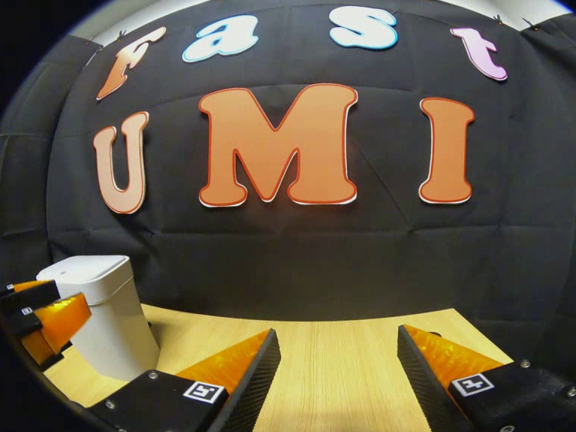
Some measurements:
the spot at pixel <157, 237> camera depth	59.8cm
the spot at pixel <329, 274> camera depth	58.6cm
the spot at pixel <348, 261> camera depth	57.2cm
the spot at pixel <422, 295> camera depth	58.1cm
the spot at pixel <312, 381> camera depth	38.9cm
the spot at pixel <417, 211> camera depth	52.4cm
